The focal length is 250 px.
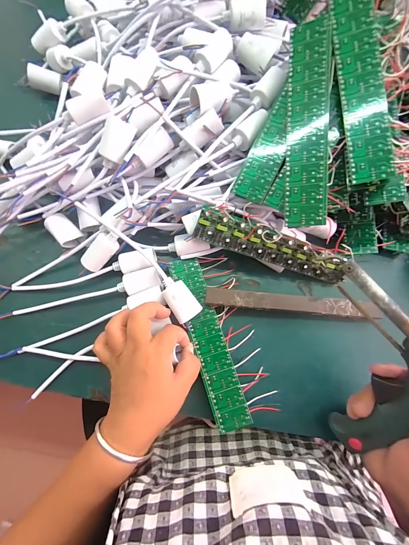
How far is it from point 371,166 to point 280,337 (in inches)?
8.13

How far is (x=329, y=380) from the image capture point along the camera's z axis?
30.7 centimetres

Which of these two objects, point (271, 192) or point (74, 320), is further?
point (74, 320)

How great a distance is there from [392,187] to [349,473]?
0.344 meters

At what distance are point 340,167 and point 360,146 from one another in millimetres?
31

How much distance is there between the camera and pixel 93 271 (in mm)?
317

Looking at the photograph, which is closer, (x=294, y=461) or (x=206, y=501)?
(x=206, y=501)

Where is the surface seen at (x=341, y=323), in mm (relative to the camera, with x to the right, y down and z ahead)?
(169, 62, 312)

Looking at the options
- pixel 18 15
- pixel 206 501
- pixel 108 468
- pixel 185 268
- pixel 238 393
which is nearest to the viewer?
pixel 206 501

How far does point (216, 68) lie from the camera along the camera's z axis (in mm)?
307

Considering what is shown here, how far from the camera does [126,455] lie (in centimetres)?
23.4

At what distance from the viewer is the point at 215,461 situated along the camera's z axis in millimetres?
283

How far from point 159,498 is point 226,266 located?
245 mm

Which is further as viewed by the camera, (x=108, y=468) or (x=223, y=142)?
(x=223, y=142)

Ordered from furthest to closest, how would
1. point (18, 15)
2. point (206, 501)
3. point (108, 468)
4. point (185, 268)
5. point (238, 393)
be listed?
point (18, 15)
point (185, 268)
point (238, 393)
point (108, 468)
point (206, 501)

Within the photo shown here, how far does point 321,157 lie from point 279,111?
76 millimetres

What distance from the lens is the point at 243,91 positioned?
0.305 m

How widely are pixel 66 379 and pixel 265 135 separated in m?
0.361

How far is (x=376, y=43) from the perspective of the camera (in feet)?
0.767

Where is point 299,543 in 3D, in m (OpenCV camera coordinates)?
(0.062, 0.175, 0.164)

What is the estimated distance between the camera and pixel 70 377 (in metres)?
0.301

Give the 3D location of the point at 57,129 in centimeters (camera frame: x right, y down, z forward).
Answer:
(-17.1, -16.6, 29.5)

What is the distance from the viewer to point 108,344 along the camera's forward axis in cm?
26.9
